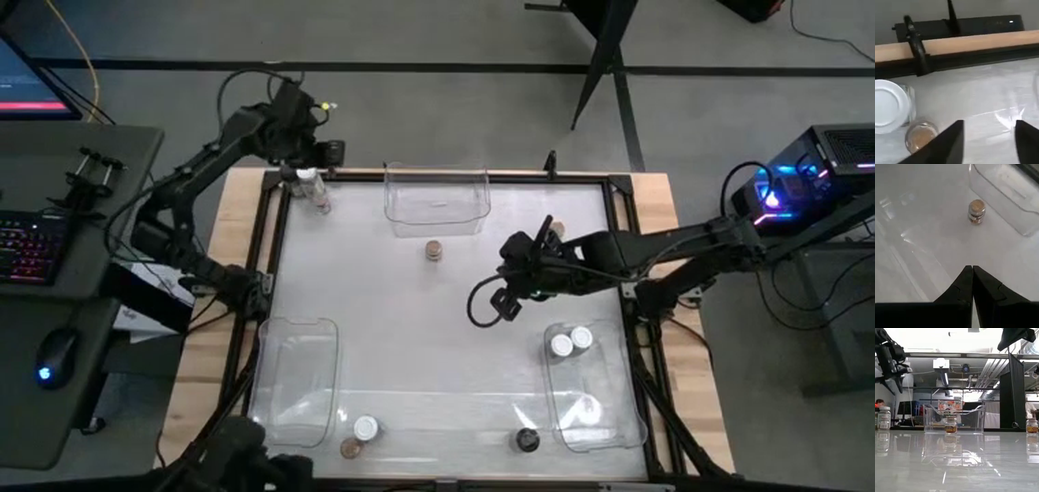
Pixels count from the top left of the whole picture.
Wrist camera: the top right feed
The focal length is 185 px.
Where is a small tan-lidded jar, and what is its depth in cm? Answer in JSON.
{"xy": [921, 136], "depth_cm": 24.3}
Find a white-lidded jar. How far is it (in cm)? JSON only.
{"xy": [881, 105], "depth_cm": 14.4}
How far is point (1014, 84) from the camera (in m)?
0.298
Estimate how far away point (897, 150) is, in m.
0.255
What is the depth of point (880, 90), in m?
0.143
